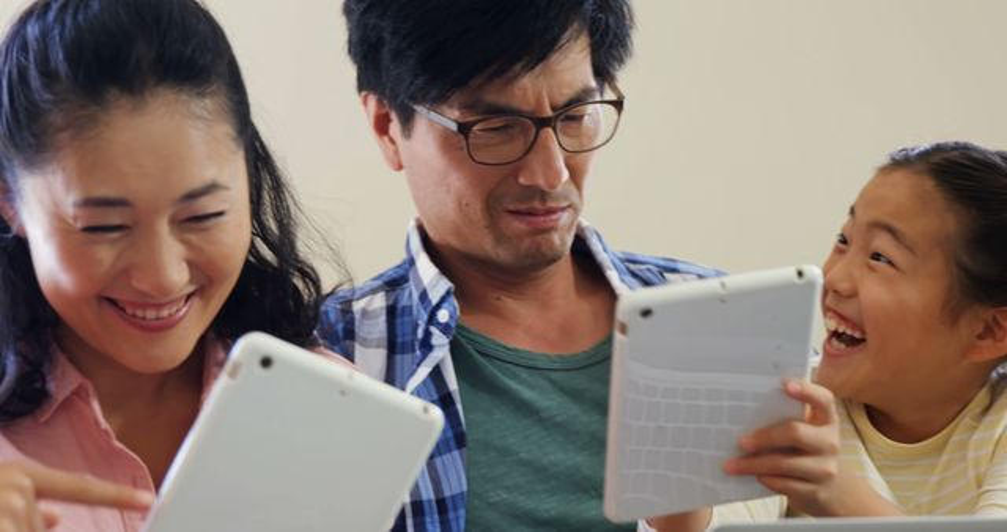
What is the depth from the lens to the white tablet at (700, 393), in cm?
122.0
